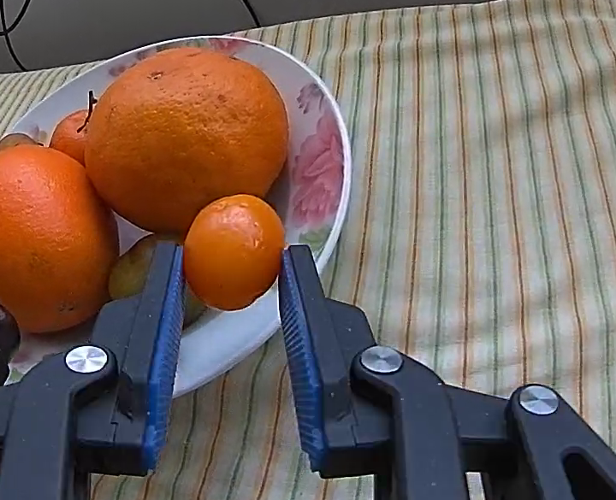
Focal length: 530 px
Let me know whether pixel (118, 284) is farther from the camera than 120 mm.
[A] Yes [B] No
A
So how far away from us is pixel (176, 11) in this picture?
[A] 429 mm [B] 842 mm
A
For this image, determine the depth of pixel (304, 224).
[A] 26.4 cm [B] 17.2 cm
B
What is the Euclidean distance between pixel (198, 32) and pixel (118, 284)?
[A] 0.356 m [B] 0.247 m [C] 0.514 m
A
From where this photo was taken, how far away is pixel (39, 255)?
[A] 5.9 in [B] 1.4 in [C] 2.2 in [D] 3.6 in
A
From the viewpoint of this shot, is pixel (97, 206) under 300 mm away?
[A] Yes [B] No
A
